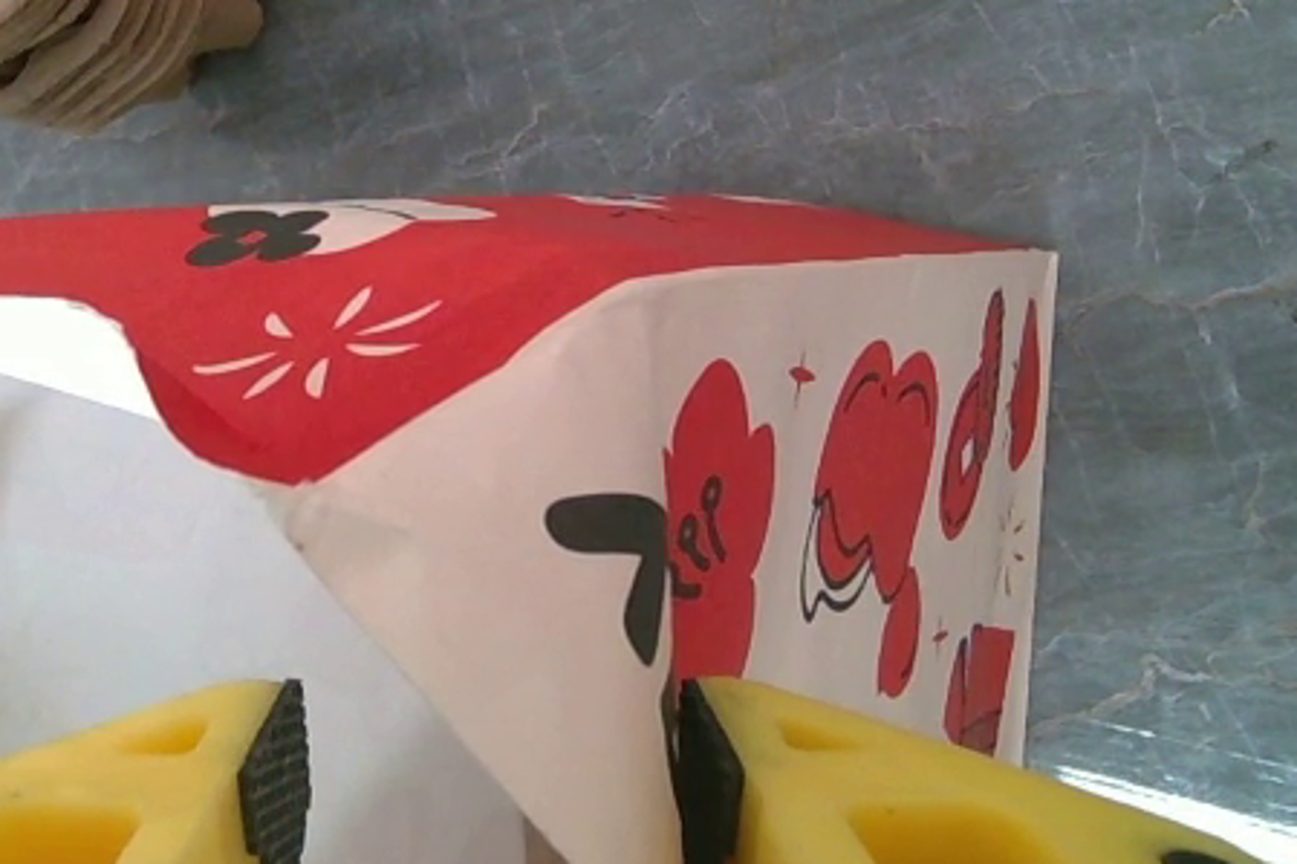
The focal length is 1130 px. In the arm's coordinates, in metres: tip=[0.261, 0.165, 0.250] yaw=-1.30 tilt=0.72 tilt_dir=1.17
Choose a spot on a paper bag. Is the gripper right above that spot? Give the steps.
Paper bag: pixel (579, 455)
Going straight down, the gripper lands at: (753, 569)
Error right in the image: about 0.009 m, ignoring height (the point only appears left of the landing spot because of the viewpoint)
Error up in the image: about 0.024 m
Image right, in the arm's axes = (cos(yaw), sin(yaw)) = (cos(-1.30), sin(-1.30)) = (0.267, -0.964)
Image up, in the arm's axes = (-sin(yaw), cos(yaw)) = (0.964, 0.267)
Move = error right * image right + error up * image up = 0.009 * (0.267, -0.964) + 0.024 * (0.964, 0.267) = (0.026, -0.002) m
Goal = tip + move = (0.261, 0.165) + (0.026, -0.002) = (0.287, 0.163) m
Length of the move = sqrt(0.026^2 + (-0.002)^2) = 0.026 m
Lined up (within 0.02 m)? 0.026 >= 0.02, so no
